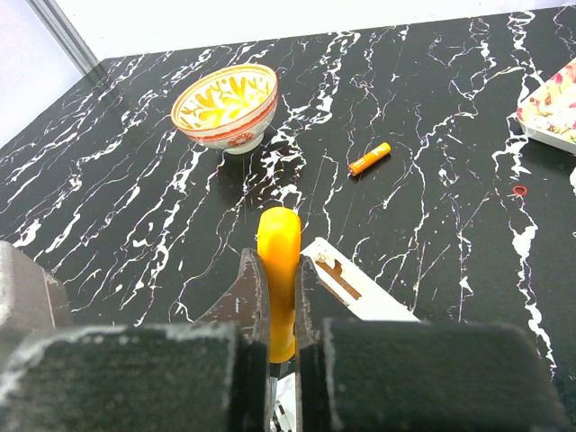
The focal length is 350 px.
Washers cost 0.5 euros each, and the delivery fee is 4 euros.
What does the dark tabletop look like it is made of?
It looks like black marble with white veins.
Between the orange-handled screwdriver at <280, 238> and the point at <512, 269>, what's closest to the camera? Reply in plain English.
The orange-handled screwdriver at <280, 238> is nearer the lens.
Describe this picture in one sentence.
A gripper holds something with an orange handle above a black, white-veined surface, with a patterned bowl, a small orange cylinder and a few other items nearby.
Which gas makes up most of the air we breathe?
Nitrogen
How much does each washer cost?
0.5 euros
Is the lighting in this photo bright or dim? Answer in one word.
Bright
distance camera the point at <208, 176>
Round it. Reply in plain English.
The point at <208, 176> sits about 0.37m away.
